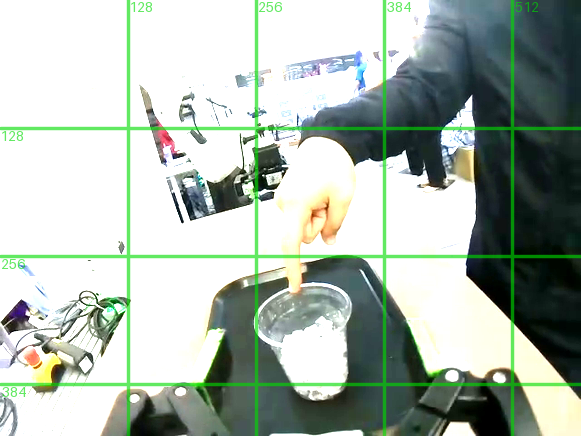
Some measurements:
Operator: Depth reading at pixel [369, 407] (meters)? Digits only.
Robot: 0.290
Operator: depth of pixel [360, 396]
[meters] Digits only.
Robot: 0.305
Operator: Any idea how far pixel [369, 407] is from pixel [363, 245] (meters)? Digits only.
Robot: 0.350
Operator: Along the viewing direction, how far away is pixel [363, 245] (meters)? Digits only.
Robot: 0.602
